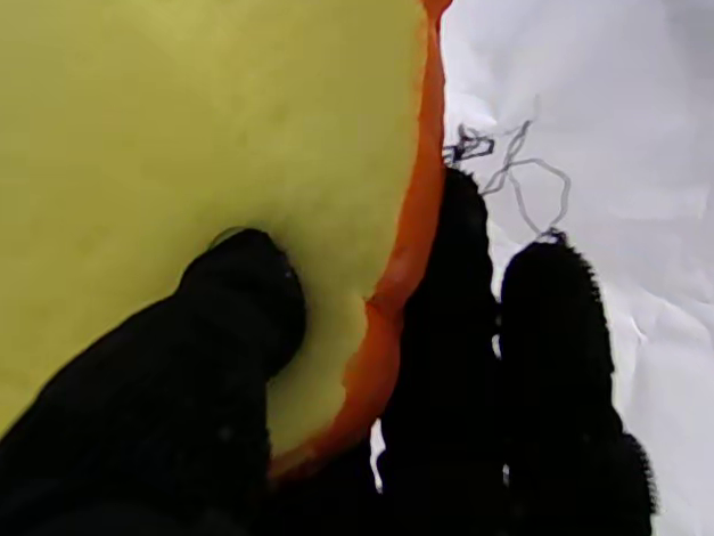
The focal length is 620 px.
Which is further off, the spot at (x=658, y=214) or the spot at (x=140, y=91)?
Answer: The spot at (x=658, y=214), I'd say.
Which is further off, the spot at (x=628, y=396) or the spot at (x=128, y=282)?
Answer: The spot at (x=628, y=396), I'd say.
Which is further off, the spot at (x=377, y=248) or the spot at (x=509, y=54)?
Answer: The spot at (x=509, y=54), I'd say.
How far into the scene is the spot at (x=337, y=163), counting from the camera?
Answer: Roughly 10.8cm from the viewpoint.
What's the spatial distance between the spot at (x=337, y=163) and the spot at (x=140, y=91)?
Answer: Roughly 4.3cm in a straight line.
